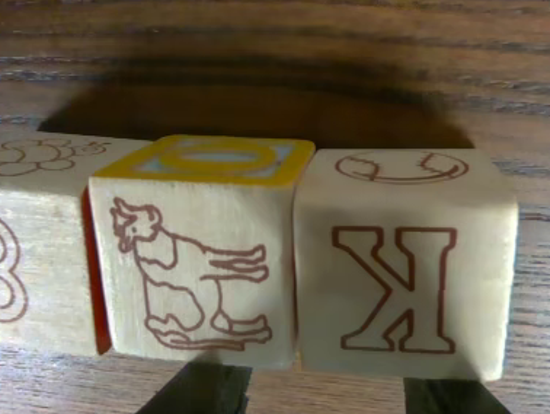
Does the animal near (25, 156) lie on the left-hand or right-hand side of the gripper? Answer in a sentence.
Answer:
In this image, the animal near (25, 156) sits on the gripper's left.
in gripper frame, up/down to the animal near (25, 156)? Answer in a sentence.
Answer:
In the wrist camera image, the vertical offset of the animal near (25, 156) from the gripper's pointing line is 40 millimetres up.
